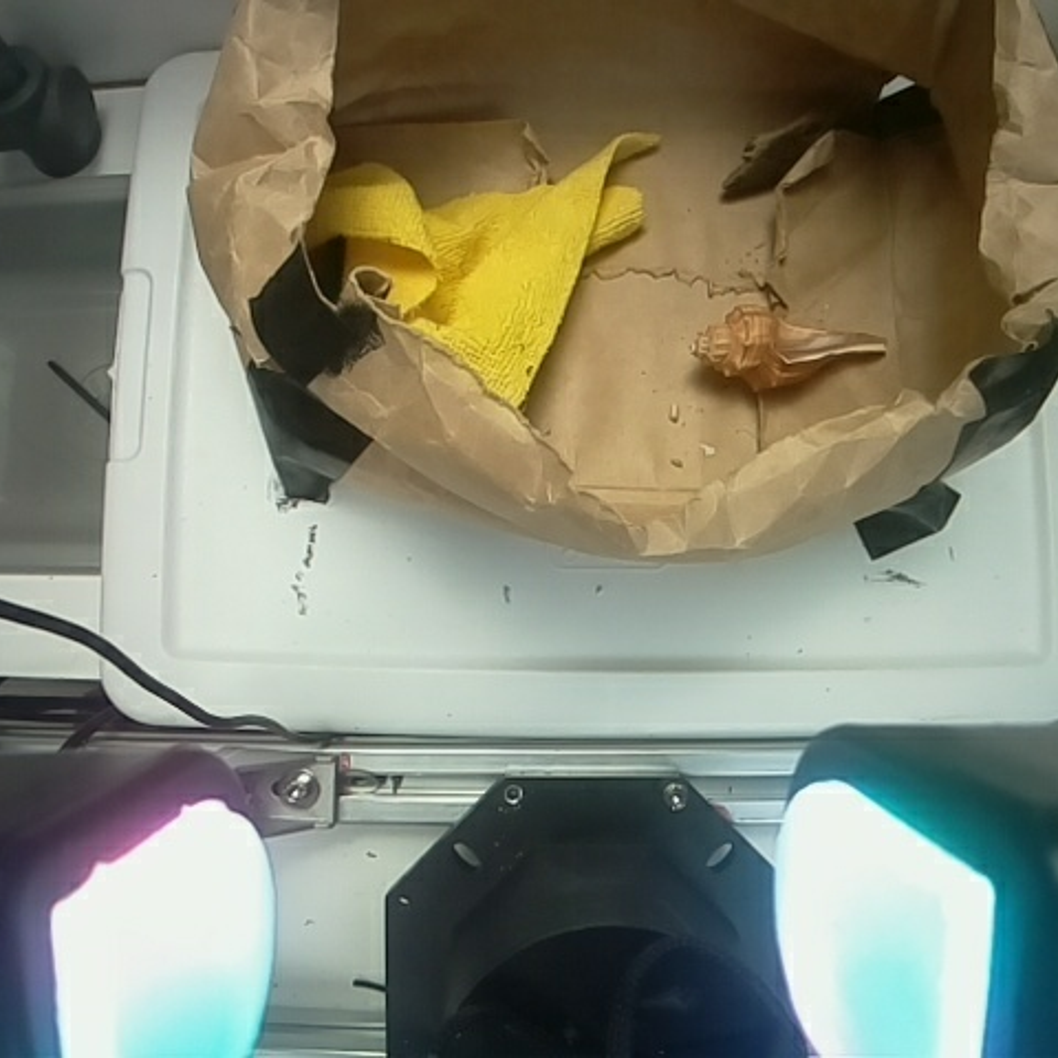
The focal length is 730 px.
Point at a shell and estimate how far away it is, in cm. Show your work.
Position in the image: (776, 347)
Opposite edges: (777, 389), (796, 325)
Apparent size = sqrt((796 - 777)^2 + (389 - 325)^2) = 67 px
Actual size: about 2.6 cm
Distance = focal length * actual size / apparent size = 730 * 2.6 / 67 = 28.3 cm
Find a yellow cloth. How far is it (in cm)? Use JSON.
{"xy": [474, 254], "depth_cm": 28.2}
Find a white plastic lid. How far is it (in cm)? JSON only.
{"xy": [596, 631], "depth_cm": 27.9}
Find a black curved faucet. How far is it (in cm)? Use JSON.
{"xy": [36, 120], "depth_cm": 28.5}
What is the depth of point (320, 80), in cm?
19.8
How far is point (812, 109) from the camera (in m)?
0.286
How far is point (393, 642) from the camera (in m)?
0.280
